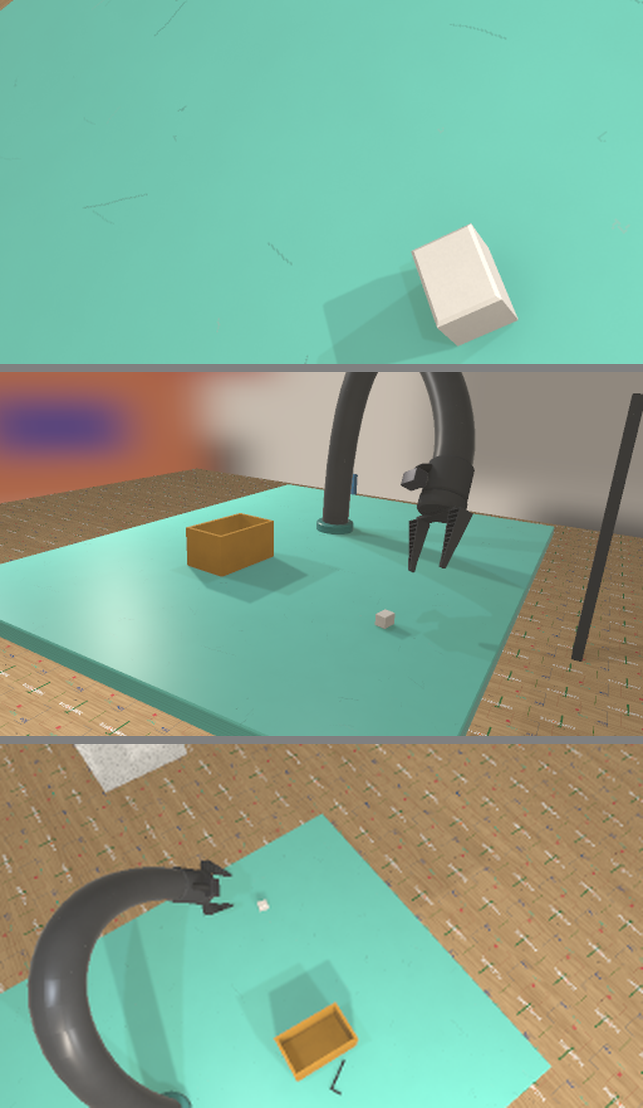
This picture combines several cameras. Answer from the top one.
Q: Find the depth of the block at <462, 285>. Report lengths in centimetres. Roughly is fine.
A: 19 cm or so.
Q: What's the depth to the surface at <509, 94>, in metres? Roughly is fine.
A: Roughly 0.23 m.
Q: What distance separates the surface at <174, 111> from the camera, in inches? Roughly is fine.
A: Roughly 12 in.
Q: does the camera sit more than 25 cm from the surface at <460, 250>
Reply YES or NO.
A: NO.
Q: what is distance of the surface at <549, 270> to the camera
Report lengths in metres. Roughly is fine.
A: The camera is 0.20 m from the surface at <549, 270>.
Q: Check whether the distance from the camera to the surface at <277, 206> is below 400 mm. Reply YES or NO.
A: YES.
